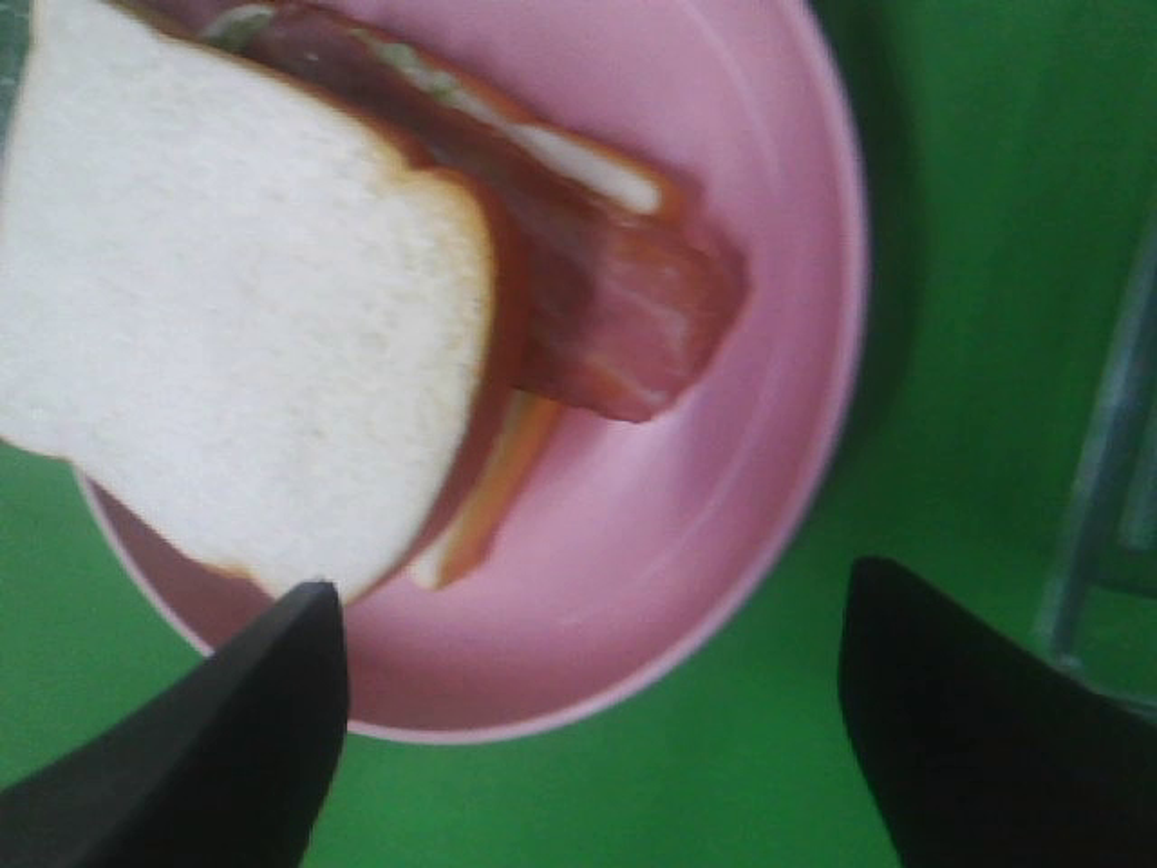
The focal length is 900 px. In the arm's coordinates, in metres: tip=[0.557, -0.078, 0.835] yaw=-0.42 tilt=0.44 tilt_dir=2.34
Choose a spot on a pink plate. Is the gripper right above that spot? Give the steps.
Pink plate: at (644, 528)
Going straight down, the gripper lands at: (725, 473)
Offset right in the image ≈ -0.019 m
Offset up in the image ≈ -0.017 m
Image right, in the arm's axes = (cos(yaw), sin(yaw)) = (cos(-0.42), sin(-0.42)) = (0.913, -0.408)
Image up, in the arm's axes = (-sin(yaw), cos(yaw)) = (0.408, 0.913)
Move = offset right · image right + offset up · image up = -0.019 · (0.913, -0.408) + (-0.017) · (0.408, 0.913) = (-0.024, -0.008) m
Target = tip + move = (0.557, -0.078) + (-0.024, -0.008) = (0.533, -0.086) m
Distance to move = √((-0.024)² + (-0.008)²) = 0.025 m
Lined up (within 0.02 m)? 0.025 ≥ 0.02, so no
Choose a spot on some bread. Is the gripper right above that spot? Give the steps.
Bread: at (263, 315)
Going straight down, the gripper lands at: (725, 473)
Offset right in the image ≈ -0.086 m
Offset up in the image ≈ 0.034 m
Image right, in the arm's axes = (cos(yaw), sin(yaw)) = (cos(-0.42), sin(-0.42)) = (0.913, -0.408)
Image up, in the arm's axes = (-sin(yaw), cos(yaw)) = (0.408, 0.913)
Move = offset right · image right + offset up · image up = -0.086 · (0.913, -0.408) + 0.034 · (0.408, 0.913) = (-0.065, 0.066) m
Target = tip + move = (0.557, -0.078) + (-0.065, 0.066) = (0.492, -0.012) m
Distance to move = √((-0.065)² + 0.066²) = 0.093 m
Lined up (within 0.02 m)? 0.093 ≥ 0.02, so no
